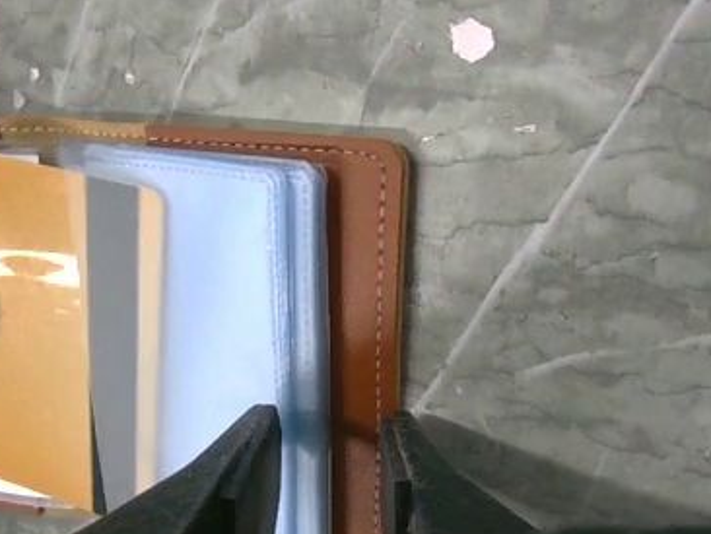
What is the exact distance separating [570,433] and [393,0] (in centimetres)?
8.2

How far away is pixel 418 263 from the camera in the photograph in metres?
0.142

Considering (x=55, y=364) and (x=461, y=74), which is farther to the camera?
(x=55, y=364)

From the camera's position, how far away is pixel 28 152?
165 millimetres

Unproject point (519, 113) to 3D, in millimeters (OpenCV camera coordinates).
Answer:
(27, -25, 127)

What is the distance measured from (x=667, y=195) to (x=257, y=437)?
0.077 m

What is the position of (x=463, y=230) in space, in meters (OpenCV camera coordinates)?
(0.019, -0.006, 0.137)

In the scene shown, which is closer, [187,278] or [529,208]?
[529,208]

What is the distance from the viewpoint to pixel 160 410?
16.5 cm

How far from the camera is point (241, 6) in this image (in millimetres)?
148

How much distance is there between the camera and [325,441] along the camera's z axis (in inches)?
6.01

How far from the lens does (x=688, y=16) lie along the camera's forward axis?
113 millimetres

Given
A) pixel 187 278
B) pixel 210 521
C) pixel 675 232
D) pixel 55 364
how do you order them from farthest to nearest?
pixel 55 364 > pixel 187 278 > pixel 675 232 > pixel 210 521

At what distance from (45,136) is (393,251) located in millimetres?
92

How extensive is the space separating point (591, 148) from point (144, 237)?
0.284 ft

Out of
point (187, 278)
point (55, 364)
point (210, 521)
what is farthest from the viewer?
point (55, 364)

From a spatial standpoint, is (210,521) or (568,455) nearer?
(210,521)

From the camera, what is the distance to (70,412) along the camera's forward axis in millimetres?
175

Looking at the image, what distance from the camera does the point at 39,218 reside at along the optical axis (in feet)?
0.537

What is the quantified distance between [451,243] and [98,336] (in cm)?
8.1

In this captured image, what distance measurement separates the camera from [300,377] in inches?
5.87

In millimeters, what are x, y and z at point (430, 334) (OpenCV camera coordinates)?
(14, 13, 144)

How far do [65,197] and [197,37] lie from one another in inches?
1.67
